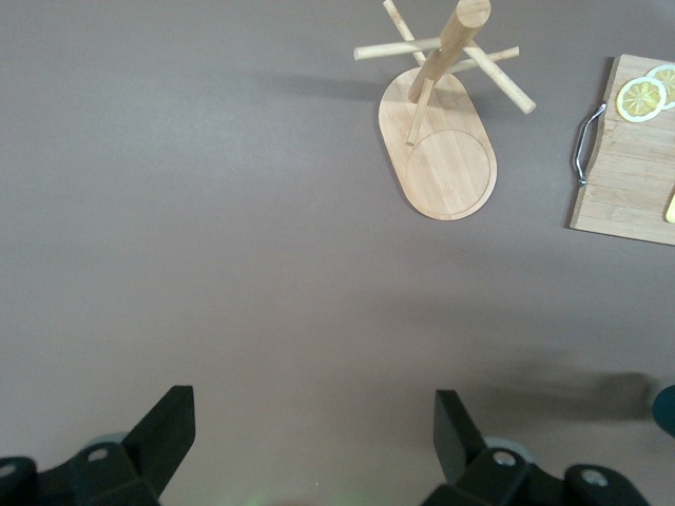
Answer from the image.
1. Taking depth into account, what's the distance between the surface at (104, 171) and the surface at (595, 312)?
Approx. 77.1 cm
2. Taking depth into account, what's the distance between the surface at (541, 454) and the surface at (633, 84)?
Approx. 57.3 cm
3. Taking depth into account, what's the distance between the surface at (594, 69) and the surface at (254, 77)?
Approx. 47.3 cm
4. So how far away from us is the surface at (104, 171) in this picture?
Approx. 60.4 cm
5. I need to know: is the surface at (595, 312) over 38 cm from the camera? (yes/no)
Yes
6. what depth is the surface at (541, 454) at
Approx. 66.5 cm
